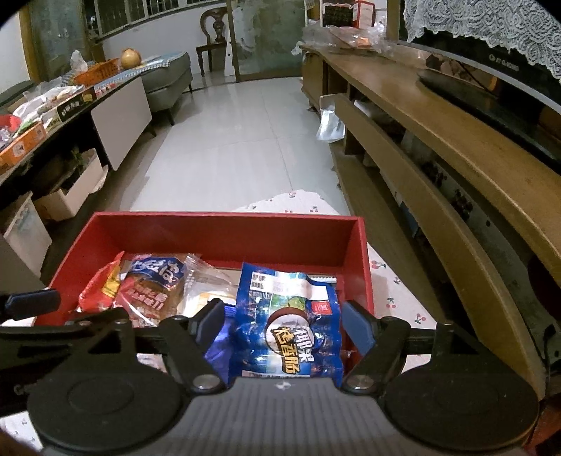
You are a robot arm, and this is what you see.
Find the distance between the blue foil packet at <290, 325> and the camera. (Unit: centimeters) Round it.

15

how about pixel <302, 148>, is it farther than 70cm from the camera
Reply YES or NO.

YES.

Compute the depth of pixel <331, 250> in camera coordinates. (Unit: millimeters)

240

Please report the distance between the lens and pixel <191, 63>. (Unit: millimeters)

2572

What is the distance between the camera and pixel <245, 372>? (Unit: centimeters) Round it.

13

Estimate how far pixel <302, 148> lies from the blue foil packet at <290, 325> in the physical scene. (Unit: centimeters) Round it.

99

